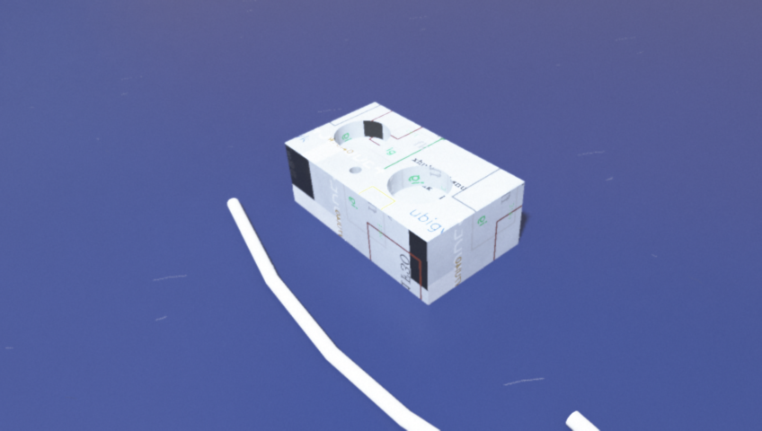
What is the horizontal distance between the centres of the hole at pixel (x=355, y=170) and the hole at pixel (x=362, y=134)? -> 0.029m
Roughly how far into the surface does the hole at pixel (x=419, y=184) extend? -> 0.011m
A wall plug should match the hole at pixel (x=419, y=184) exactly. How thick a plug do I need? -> 0.027m
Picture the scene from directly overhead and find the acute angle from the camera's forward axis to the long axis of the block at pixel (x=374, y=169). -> 37°
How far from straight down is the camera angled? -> 52°
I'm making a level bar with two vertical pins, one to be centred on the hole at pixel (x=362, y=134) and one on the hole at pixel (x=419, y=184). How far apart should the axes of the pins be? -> 0.048m
